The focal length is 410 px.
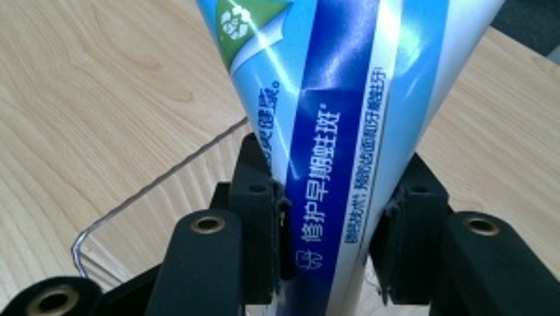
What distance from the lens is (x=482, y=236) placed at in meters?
0.070

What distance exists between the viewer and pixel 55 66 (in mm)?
306

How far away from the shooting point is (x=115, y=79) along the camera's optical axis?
0.301 metres

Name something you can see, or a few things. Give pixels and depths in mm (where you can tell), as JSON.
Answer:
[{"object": "clear box", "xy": [163, 204]}, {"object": "tube", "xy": [332, 111], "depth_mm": 76}]

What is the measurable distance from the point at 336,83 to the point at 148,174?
0.688ft

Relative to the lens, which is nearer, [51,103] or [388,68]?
[388,68]

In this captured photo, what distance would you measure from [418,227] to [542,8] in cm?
163.8

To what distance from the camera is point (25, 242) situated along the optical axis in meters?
0.237

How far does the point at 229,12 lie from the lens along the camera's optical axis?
0.077 m

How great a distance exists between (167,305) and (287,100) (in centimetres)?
4.2

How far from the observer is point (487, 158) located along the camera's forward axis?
0.900ft

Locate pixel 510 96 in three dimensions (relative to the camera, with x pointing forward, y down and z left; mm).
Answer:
(304, -47, -176)

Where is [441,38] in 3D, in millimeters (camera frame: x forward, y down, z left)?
(71, -21, -29)

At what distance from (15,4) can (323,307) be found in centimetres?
37.9

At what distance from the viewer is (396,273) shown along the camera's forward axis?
81 millimetres

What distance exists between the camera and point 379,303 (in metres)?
0.223

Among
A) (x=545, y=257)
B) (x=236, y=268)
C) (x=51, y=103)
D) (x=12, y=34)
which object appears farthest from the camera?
(x=12, y=34)

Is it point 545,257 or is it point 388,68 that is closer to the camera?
point 388,68
